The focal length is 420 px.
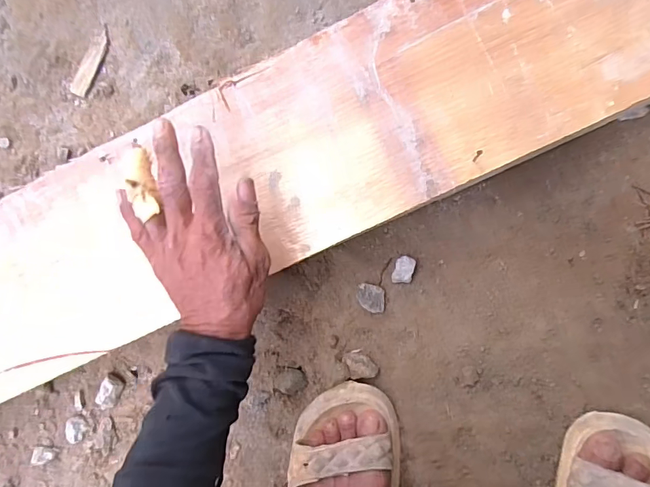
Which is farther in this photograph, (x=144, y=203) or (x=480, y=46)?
(x=480, y=46)

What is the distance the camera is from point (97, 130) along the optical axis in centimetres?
52.0

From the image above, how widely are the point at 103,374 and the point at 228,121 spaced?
33.5cm

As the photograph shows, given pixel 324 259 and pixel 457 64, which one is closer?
pixel 457 64

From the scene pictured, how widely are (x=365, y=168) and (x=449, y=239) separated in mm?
132

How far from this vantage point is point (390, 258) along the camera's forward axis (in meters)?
0.47

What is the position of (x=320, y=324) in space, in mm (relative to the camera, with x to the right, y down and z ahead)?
(-6, 91, 472)

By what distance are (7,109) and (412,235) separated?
0.53 metres

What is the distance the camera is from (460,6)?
1.319 feet

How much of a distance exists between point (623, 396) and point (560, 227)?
18.5 cm

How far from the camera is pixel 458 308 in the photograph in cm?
46.0

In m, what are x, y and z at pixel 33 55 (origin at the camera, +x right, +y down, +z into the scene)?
(-0.367, -0.236, 0.530)

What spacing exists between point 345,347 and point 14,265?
14.67 inches

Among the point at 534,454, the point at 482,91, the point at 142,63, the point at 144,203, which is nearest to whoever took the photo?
the point at 144,203

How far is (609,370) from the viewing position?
43.7 centimetres

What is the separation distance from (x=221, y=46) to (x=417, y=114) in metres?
0.25

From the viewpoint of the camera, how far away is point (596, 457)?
1.321 ft

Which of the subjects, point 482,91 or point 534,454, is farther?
point 534,454

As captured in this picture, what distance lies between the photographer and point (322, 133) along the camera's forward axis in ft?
1.36

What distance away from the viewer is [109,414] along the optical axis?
493mm

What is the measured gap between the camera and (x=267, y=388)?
47.9 centimetres

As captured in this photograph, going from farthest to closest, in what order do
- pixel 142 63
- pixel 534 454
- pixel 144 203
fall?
pixel 142 63, pixel 534 454, pixel 144 203

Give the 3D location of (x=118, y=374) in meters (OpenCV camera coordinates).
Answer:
(-0.243, 0.154, 0.495)
